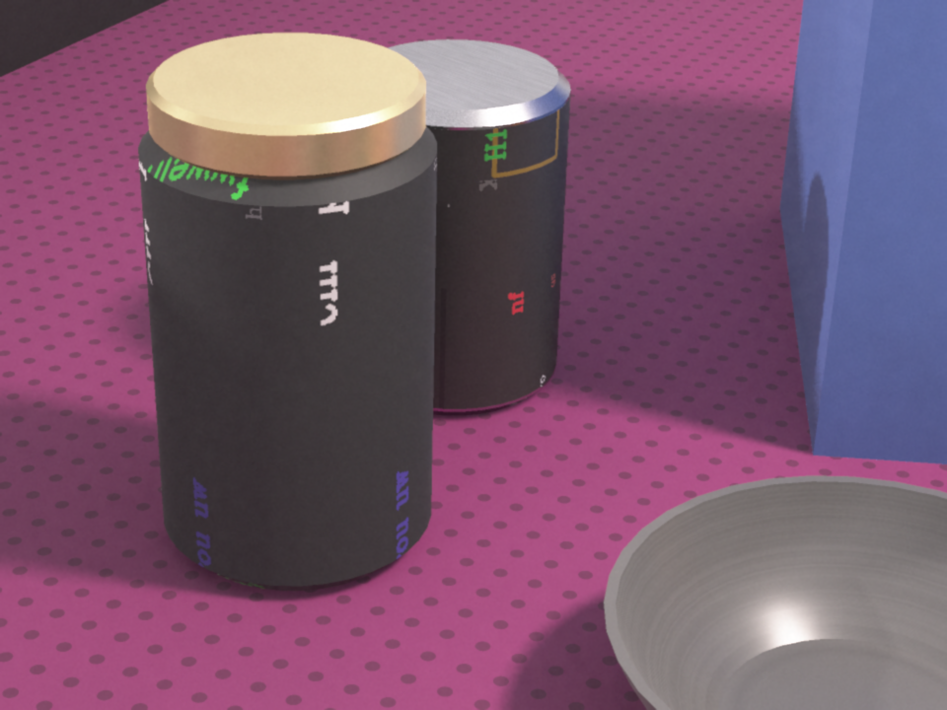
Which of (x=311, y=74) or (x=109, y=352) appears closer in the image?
(x=311, y=74)

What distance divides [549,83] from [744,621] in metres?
0.188

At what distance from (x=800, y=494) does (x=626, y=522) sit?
6.7cm

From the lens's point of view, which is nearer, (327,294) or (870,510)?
(327,294)

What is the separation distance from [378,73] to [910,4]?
15.7cm

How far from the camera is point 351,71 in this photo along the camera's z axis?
0.497 m

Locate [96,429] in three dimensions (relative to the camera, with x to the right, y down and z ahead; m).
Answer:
(-0.125, 0.025, 0.608)

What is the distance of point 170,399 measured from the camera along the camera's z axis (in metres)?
0.513

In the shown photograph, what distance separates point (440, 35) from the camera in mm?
964

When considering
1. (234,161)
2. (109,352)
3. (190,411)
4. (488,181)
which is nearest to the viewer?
(234,161)

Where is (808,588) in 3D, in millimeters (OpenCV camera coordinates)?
(94, 66, 517)

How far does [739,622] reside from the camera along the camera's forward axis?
0.507 metres

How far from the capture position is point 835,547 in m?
0.520

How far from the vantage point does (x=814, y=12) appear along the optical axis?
691 mm

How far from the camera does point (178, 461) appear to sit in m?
0.521

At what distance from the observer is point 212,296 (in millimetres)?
484

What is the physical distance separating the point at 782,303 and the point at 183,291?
288 mm

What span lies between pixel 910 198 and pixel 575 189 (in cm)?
25.0

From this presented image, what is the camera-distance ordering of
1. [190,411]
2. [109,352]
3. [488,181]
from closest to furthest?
[190,411]
[488,181]
[109,352]

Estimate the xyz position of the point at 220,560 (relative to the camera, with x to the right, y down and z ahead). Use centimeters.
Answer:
(-7.2, 5.9, 52.6)

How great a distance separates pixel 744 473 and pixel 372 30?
0.452 metres

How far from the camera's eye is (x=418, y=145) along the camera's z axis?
49.4 cm
